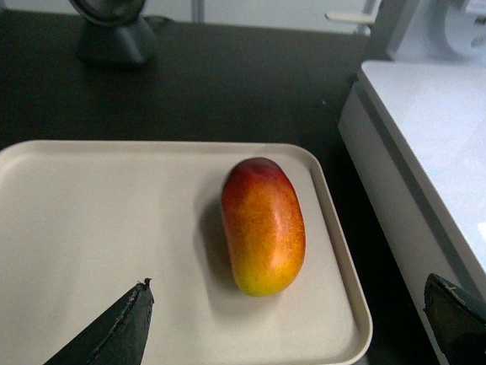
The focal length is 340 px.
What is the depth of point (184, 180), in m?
0.318
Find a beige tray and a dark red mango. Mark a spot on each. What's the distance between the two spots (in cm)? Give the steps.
Beige tray: pixel (80, 227), depth ≈ 27.6 cm
Dark red mango: pixel (264, 227), depth ≈ 22.5 cm
Offset in the image plane ≈ 14.9 cm
Depth offset = 27.6 - 22.5 = 5.1 cm
Distance = sqrt(offset in the image plane^2 + depth offset^2) = sqrt(14.9^2 + 5.1^2) = 15.7 cm
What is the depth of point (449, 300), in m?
0.087
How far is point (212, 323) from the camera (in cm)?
23.5
